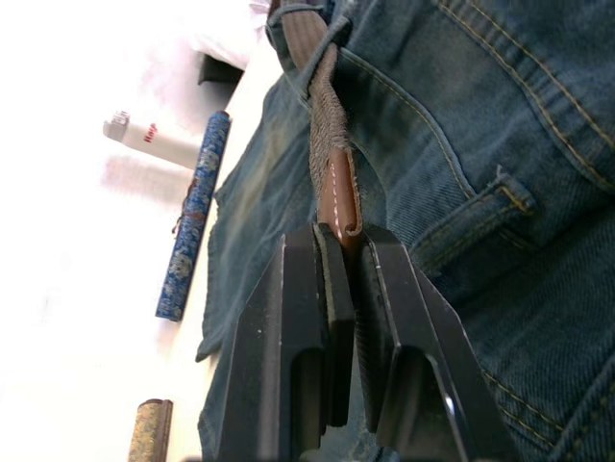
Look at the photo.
I'd like the distance from the camera to point (x=399, y=159). Round it. Write numbers in words.
Eighteen centimetres.
Looking at this photo, is point (x=532, y=215) or point (x=109, y=388) farther from where the picture was taken?
Point (x=109, y=388).
Compare the depth of point (x=211, y=250) and point (x=409, y=171); which is closer to the camera?
Point (x=409, y=171).
What depth does the camera see point (x=144, y=396) at? Round it. Write numbers in words.
Fifty-six centimetres.
